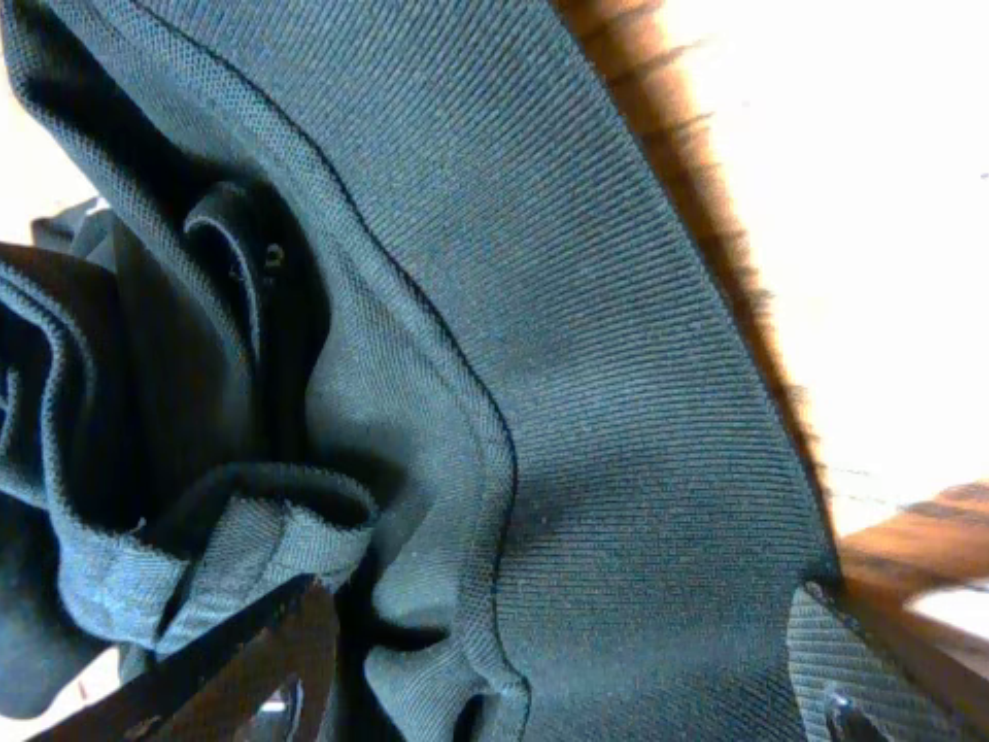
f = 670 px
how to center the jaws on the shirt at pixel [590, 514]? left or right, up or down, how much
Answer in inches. right by 0.2 and up by 0.1
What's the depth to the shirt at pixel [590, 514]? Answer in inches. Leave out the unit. 4.4
